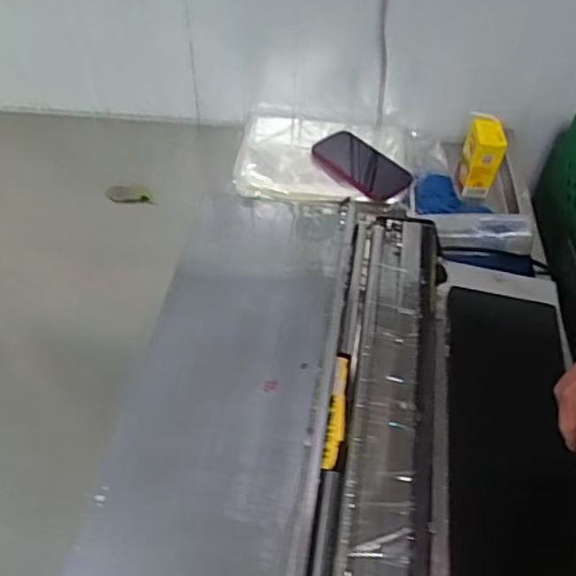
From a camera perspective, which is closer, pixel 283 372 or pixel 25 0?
pixel 283 372

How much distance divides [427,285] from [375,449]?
205mm

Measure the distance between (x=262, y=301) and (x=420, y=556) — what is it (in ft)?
0.905

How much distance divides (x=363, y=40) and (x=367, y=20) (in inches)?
1.62

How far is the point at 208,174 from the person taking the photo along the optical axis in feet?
3.442

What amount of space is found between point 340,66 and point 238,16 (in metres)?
0.191

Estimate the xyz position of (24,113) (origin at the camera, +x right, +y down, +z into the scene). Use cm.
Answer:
(-45.6, -30.2, 104.8)

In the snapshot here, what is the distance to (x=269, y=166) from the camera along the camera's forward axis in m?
0.960

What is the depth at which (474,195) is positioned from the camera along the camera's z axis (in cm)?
95.9

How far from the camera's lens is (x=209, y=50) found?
1020 mm

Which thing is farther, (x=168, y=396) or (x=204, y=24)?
(x=204, y=24)

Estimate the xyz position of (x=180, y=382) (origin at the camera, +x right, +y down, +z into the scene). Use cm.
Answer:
(-10.1, 8.8, 56.7)

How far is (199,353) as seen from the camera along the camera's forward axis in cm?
58.4

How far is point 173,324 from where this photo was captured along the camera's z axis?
0.606m

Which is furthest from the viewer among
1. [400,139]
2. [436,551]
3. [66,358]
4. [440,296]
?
[66,358]

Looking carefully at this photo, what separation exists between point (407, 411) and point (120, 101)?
0.842m

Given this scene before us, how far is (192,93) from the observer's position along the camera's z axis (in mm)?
1094

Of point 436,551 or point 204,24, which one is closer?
point 436,551

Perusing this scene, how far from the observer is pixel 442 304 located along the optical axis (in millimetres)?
689

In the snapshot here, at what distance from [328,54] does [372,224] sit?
0.444 metres

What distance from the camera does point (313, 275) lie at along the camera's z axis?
2.113 ft

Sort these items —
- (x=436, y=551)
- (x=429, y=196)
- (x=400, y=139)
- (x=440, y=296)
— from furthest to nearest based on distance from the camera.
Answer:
(x=400, y=139) → (x=429, y=196) → (x=440, y=296) → (x=436, y=551)

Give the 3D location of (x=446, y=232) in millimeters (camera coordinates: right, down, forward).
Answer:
(220, -77, 843)
